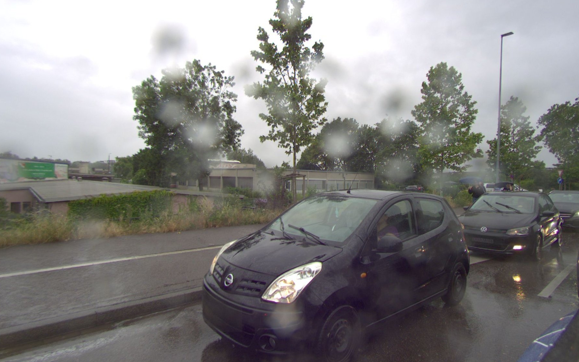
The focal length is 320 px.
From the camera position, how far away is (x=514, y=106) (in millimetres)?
27478

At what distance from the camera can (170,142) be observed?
32.6m

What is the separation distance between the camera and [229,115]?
37.9 meters

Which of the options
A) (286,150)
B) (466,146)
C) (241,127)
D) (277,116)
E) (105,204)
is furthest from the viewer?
(241,127)

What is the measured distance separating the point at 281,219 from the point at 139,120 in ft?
101

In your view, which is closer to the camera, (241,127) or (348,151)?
(241,127)

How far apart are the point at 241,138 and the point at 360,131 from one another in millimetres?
44093

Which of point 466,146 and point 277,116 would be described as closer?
point 277,116

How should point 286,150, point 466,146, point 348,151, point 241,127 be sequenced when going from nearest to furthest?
point 286,150
point 466,146
point 241,127
point 348,151

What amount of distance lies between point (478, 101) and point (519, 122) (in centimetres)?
1123

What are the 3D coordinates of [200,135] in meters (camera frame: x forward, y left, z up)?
(35.61, 9.94, 4.85)

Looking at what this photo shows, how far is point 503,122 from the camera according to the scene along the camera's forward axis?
28863mm

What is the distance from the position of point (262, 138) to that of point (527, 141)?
2577 centimetres

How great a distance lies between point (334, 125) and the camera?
245 ft

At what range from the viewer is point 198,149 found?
34.6 meters

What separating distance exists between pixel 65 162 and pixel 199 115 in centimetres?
2359

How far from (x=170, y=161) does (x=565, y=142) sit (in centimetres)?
4657

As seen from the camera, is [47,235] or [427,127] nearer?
[47,235]

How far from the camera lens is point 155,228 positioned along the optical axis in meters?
8.09

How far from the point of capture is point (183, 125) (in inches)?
1348

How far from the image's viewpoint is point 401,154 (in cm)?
6200

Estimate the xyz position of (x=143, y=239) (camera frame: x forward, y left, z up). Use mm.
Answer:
(6890, 3155, -1209)

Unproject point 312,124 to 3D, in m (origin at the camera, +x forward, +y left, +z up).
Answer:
(12.88, -0.91, 2.18)
